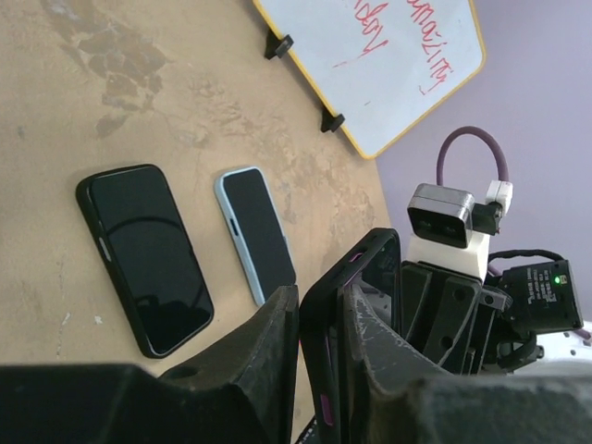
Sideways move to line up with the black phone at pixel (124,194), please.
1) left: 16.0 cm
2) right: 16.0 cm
1
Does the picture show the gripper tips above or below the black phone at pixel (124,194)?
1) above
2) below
2
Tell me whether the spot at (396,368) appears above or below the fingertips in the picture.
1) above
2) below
2
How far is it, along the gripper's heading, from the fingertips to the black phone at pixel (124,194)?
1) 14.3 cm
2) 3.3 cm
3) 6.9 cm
1
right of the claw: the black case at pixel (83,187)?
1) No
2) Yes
1
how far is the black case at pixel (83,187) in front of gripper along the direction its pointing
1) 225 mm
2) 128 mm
2
